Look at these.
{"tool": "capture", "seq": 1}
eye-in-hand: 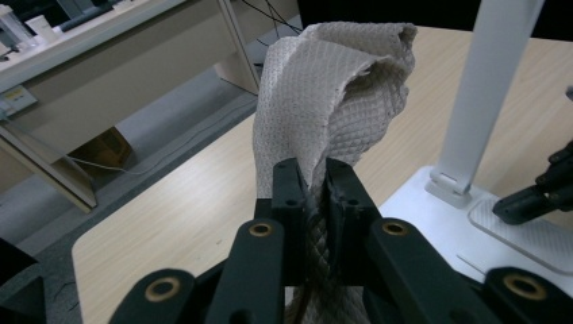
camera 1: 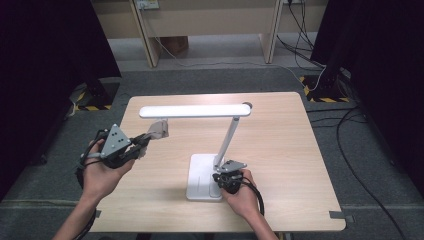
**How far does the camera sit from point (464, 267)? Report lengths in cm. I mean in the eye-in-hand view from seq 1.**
27 cm or so.

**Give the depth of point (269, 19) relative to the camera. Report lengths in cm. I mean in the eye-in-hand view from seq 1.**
I'd say 175 cm.

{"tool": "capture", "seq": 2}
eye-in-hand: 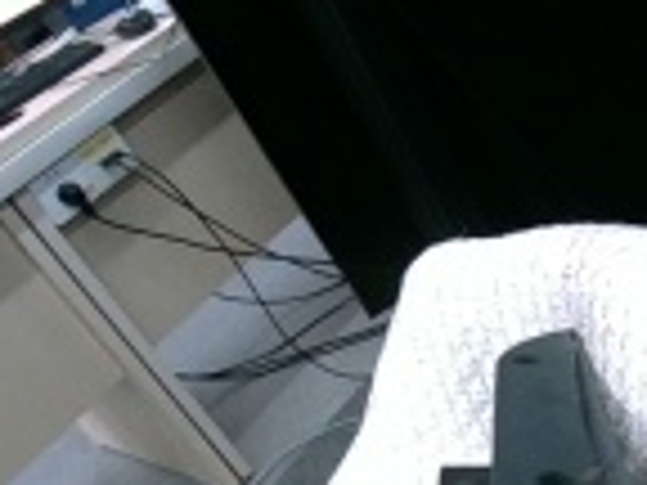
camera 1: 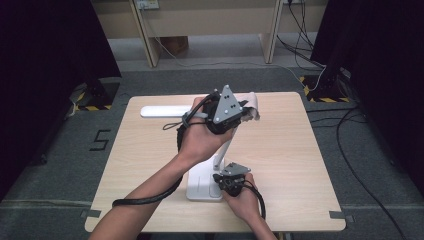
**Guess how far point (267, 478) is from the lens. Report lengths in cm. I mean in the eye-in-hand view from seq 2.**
About 187 cm from the camera.

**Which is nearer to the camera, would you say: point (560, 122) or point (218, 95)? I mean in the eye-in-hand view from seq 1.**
Point (560, 122) sits closer.

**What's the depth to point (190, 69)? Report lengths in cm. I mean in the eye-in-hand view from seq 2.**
179 cm or so.

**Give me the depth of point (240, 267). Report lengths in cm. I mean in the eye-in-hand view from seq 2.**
I'd say 187 cm.

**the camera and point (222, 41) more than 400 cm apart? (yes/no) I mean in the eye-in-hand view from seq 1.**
No.

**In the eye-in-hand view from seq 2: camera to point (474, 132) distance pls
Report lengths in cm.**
I'd say 155 cm.

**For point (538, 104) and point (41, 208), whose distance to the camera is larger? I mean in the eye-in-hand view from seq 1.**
Point (41, 208) is the farther one.

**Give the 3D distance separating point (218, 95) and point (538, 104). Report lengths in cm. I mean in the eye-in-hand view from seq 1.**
~195 cm

